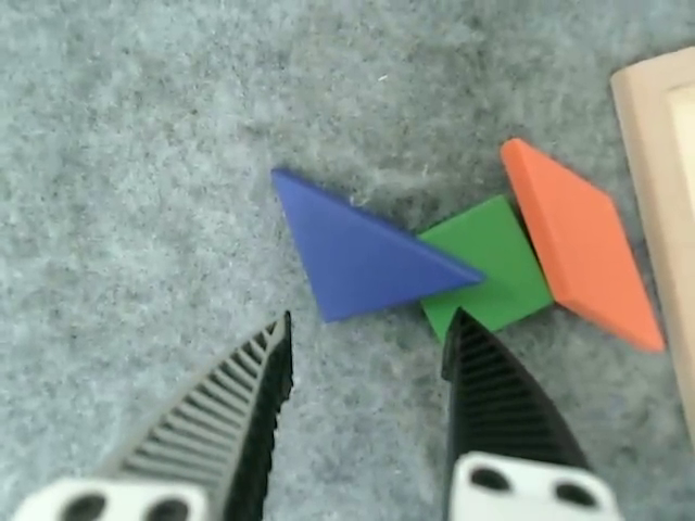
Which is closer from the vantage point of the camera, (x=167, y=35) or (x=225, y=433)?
(x=225, y=433)

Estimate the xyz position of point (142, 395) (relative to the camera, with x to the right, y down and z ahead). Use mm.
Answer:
(-65, 43, 159)

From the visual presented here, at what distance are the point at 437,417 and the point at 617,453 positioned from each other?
0.058m

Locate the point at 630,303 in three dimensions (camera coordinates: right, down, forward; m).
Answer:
(0.082, 0.012, 0.141)

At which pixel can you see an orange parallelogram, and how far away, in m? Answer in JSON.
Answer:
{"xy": [580, 244], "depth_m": 0.136}

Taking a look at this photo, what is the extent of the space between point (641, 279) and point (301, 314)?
0.348 ft

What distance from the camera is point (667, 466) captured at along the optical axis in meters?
0.156

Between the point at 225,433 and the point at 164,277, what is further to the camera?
the point at 164,277

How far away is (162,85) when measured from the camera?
152 millimetres

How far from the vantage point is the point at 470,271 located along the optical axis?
0.425 ft

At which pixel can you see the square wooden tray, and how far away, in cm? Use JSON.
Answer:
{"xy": [645, 140], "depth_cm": 14.1}

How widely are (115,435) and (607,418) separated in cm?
15.8

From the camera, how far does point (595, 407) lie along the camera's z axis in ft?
0.509

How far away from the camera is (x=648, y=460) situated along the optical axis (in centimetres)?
15.6

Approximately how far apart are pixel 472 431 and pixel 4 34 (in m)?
0.177

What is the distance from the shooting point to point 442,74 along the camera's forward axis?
149 millimetres

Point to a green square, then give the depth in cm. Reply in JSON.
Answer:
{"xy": [495, 271], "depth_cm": 14.2}

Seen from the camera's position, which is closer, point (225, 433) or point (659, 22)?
point (225, 433)

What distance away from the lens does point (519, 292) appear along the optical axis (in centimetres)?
14.2

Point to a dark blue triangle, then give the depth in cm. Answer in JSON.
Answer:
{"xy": [354, 255], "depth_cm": 13.9}

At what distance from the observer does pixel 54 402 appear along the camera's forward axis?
16.0 cm
